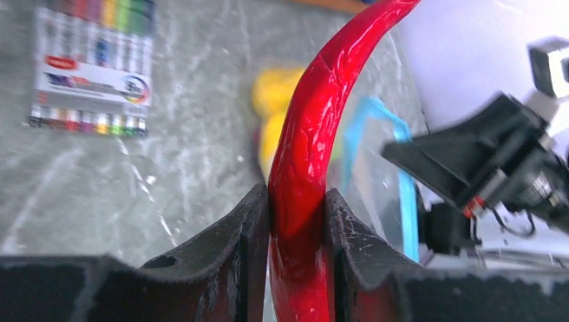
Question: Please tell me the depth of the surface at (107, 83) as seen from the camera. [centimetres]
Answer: Roughly 35 centimetres

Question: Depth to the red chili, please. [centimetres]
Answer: Roughly 13 centimetres

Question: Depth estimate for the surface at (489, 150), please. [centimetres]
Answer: Roughly 30 centimetres

